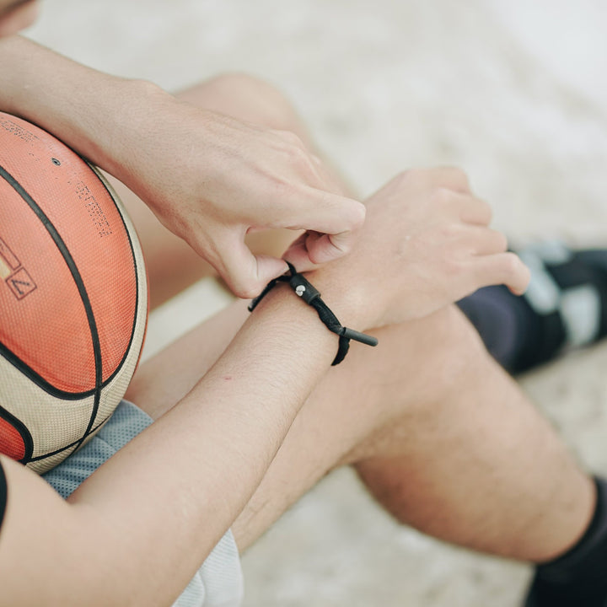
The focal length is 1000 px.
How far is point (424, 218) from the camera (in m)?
0.668
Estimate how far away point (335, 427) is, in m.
0.645
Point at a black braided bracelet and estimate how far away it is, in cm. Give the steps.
Pixel: (319, 308)
Edges: (274, 278), (377, 344)
Span in the image = √((377 − 274)² + (344 − 278)²) = 122 px
Physical span ≈ 7.5 cm
Depth = focal length × physical span / span in the image = 1000 × 7.5 / 122 = 61.5 cm
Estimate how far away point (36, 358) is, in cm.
53.0
